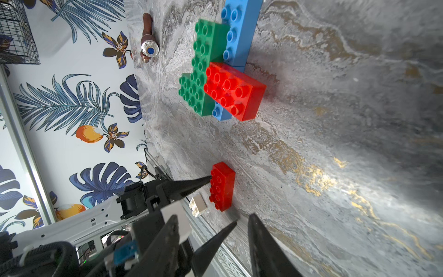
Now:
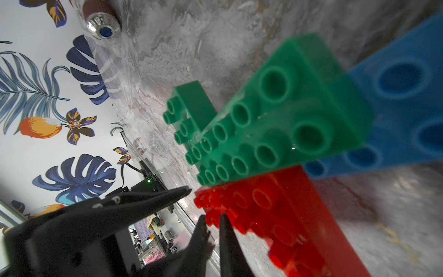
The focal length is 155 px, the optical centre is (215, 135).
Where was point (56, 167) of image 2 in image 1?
[89, 169]
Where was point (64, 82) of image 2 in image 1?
[114, 104]
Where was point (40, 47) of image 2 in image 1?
[106, 79]
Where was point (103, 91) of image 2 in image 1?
[138, 113]
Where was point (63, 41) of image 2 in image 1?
[120, 77]
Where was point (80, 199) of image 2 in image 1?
[98, 205]
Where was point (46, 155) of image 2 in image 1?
[86, 157]
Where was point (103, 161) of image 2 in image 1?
[125, 171]
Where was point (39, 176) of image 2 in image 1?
[76, 174]
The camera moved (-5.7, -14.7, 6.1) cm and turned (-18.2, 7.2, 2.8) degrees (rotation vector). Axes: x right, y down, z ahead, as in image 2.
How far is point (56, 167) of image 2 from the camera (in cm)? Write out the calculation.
In image 1: (89, 169)
Lens distortion: small
With the camera's turn undone = (89, 169) rotated by (18.2, -7.2, -2.8) degrees = (58, 127)
Disparity in y = 127 - 167 = -40 px
Pixels from centre = 127 - 135 = -8 px
Depth = (focal length * move down - pixels from centre * move ahead) / disparity = (155 * (-14.7) - (-8) * 6.1) / (-40) = (-2278.5 - (-48.8)) / (-40) = -2229.7 / (-40) = 55.7 cm
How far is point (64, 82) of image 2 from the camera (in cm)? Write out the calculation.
In image 1: (114, 104)
Lens distortion: small
With the camera's turn undone = (114, 104) rotated by (18.2, -7.2, -2.8) degrees = (64, 47)
Disparity in y = 47 - 82 = -35 px
Pixels from centre = 47 - 135 = -88 px
Depth = (focal length * move down - pixels from centre * move ahead) / disparity = (155 * (-14.7) - (-88) * 6.1) / (-35) = (-2278.5 - (-536.8)) / (-35) = -1741.7 / (-35) = 49.8 cm
